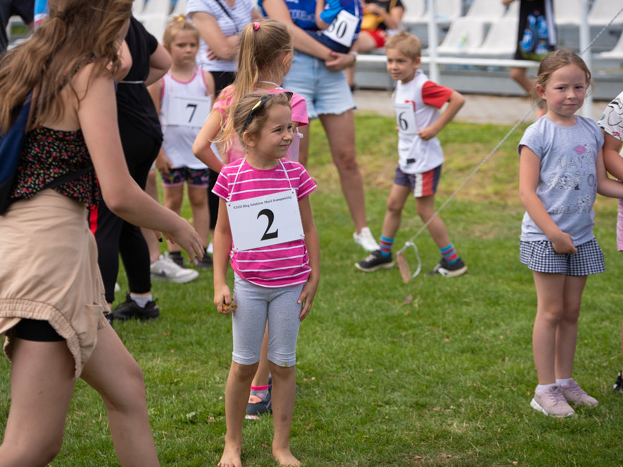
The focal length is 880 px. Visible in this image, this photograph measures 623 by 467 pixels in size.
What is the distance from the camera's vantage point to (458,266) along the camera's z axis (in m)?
6.54

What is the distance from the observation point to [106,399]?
2.80 m

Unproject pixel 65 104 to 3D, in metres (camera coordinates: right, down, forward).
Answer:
(-0.69, -0.36, 2.46)

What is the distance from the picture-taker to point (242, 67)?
149 inches

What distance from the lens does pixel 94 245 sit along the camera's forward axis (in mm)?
2715

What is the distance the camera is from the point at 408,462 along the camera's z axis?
3.66 metres

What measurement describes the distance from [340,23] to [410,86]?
27.4 inches

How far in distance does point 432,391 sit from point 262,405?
88 centimetres

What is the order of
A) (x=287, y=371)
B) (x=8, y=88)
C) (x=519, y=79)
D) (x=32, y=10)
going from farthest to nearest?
(x=519, y=79), (x=32, y=10), (x=287, y=371), (x=8, y=88)

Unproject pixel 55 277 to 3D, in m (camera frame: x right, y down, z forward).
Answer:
(-0.73, 0.13, 2.51)

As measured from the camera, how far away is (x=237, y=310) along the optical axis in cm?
349

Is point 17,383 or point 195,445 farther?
point 195,445

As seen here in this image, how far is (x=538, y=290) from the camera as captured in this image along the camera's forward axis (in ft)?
13.6

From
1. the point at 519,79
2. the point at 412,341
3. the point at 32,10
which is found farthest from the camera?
the point at 519,79

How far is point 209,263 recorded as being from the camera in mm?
6900

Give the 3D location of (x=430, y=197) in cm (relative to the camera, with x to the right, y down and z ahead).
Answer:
(89, -27, 659)

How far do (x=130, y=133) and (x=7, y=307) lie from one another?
2517 millimetres

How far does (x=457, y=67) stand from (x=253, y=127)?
965 cm

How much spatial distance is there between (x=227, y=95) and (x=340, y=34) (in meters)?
2.66

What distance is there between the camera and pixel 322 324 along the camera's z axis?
545 cm

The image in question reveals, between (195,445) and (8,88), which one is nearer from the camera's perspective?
(8,88)

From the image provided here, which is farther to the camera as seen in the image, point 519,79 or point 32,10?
point 519,79

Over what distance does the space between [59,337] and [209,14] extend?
4168 millimetres
